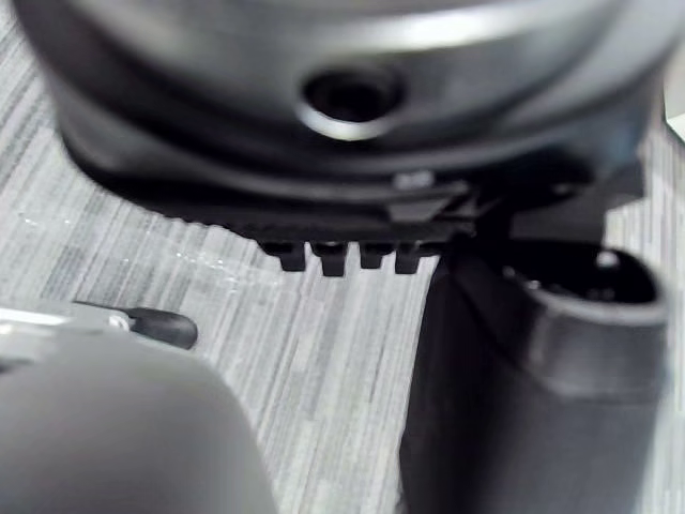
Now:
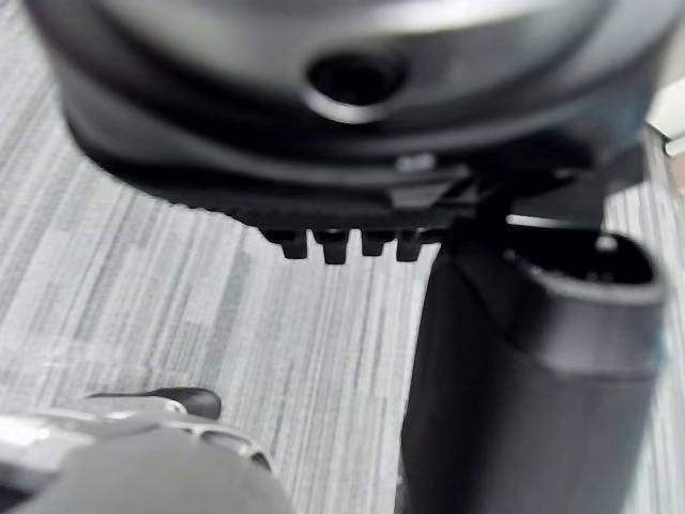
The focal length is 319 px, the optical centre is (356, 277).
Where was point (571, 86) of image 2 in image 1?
moved
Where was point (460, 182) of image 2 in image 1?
on the gripper
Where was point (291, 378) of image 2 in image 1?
[394, 306]
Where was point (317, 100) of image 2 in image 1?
moved
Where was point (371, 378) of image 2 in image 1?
hidden
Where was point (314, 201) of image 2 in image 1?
on the gripper
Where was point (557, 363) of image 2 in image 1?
moved
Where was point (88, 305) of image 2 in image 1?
hidden
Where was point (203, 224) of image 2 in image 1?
hidden
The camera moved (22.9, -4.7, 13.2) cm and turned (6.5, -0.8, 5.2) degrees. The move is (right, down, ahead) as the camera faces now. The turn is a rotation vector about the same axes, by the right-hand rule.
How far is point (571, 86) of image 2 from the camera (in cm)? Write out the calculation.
Match in image 1: it moved, so can't triangulate
Depth: about 3.7 cm
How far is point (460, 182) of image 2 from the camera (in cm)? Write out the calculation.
Match in image 1: it moves with the camera, so can't triangulate
Depth: about 4.7 cm
